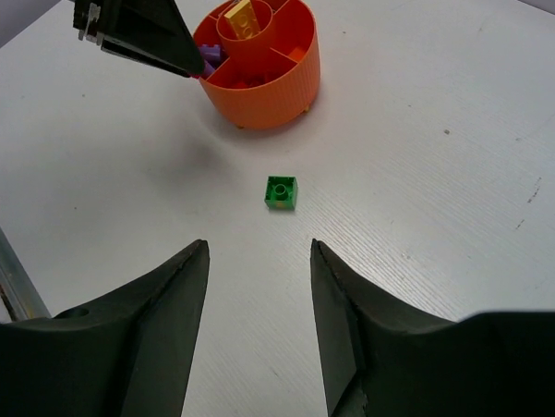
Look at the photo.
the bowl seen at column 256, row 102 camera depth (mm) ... 397
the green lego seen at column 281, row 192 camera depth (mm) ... 422
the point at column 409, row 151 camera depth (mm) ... 419
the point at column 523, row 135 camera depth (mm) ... 399
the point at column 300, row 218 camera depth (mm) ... 413
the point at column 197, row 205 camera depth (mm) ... 447
